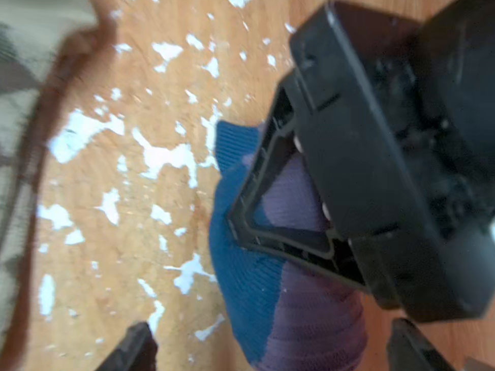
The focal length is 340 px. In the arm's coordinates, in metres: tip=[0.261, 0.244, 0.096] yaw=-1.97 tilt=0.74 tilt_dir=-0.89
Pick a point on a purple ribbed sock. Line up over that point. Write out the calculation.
Purple ribbed sock: pixel (304, 338)
Going straight down, the gripper lands at: (203, 280)
Offset right in the image: about 0.028 m
Offset up in the image: about -0.013 m
Image right, in the arm's axes = (cos(yaw), sin(yaw)) = (cos(-1.97), sin(-1.97)) = (-0.389, -0.921)
Image up, in the arm's axes = (-sin(yaw), cos(yaw)) = (0.921, -0.389)
Move = offset right * image right + offset up * image up = 0.028 * (-0.389, -0.921) + (-0.013) * (0.921, -0.389) = (-0.023, -0.021) m
Target = tip + move = (0.261, 0.244) + (-0.023, -0.021) = (0.238, 0.223) m
Distance to move = sqrt((-0.023)^2 + (-0.021)^2) = 0.031 m
Lined up before moving (within 0.02 m)? 0.031 >= 0.02, so no
